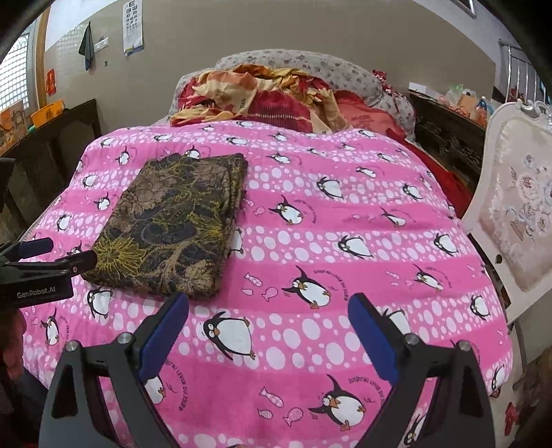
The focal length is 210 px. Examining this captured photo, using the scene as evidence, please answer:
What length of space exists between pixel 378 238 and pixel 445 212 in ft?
0.689

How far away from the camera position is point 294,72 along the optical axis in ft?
2.485

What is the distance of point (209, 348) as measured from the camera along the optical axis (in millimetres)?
183

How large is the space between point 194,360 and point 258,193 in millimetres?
269

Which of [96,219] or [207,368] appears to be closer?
[207,368]

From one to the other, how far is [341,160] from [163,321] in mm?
476

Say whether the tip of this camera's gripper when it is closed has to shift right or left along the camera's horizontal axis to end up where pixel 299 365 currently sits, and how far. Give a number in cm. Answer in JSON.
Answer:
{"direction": "right", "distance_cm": 3.1}

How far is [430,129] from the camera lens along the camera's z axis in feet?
2.775

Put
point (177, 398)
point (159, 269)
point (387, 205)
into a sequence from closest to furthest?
point (177, 398) → point (159, 269) → point (387, 205)

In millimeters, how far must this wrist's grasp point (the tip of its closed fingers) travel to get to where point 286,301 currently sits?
110

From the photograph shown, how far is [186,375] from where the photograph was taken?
0.159 m

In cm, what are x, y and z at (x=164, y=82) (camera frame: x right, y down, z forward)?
(-71.1, -106.3, 105.2)

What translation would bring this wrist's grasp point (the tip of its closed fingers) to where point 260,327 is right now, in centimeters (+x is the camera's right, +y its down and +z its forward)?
(-0.7, 6.0, 7.7)

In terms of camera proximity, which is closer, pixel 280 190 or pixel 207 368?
pixel 207 368

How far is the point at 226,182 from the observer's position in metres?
0.323

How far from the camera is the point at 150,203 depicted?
312 millimetres

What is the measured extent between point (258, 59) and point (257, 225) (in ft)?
3.137

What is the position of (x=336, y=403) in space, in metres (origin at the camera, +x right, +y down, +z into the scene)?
(0.064, 0.154, 0.141)

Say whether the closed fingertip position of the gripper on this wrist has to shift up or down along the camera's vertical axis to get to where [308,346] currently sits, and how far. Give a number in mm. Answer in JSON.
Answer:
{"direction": "down", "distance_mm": 75}

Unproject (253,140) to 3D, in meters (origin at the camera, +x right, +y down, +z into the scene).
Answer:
(-0.031, -0.229, 0.474)

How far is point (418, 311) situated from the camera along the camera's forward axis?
21.2cm

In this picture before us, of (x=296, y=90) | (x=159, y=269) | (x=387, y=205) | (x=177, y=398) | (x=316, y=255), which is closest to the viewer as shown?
(x=177, y=398)

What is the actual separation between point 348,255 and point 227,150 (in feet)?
1.016

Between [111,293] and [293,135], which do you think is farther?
[293,135]

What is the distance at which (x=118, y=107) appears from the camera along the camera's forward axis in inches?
44.77

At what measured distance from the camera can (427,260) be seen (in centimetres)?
27.0

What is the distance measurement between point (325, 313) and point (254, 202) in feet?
0.671
